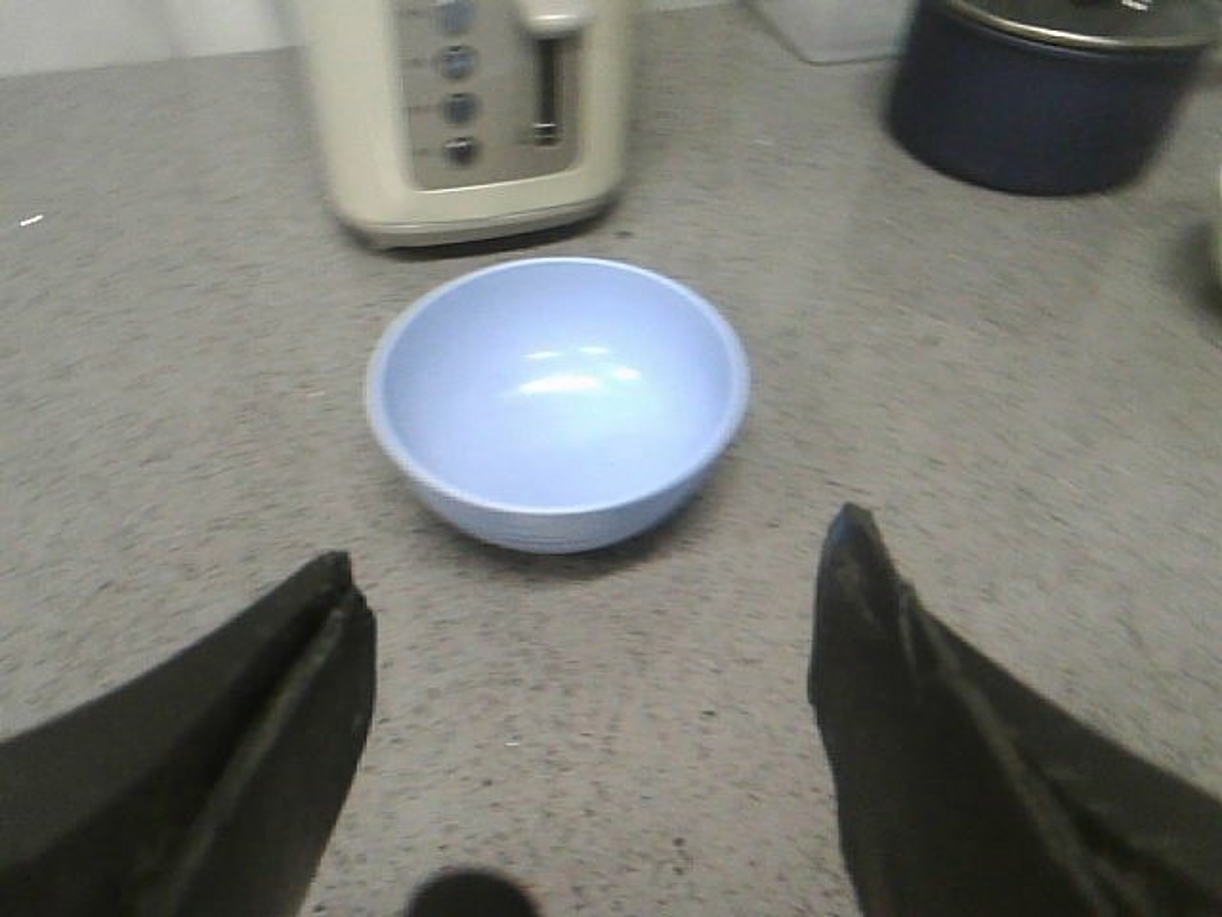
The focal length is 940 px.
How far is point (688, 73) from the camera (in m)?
0.626
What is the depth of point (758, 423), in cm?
40.2
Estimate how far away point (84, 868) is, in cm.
6.2
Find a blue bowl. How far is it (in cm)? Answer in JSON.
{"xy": [554, 400], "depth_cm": 39.5}
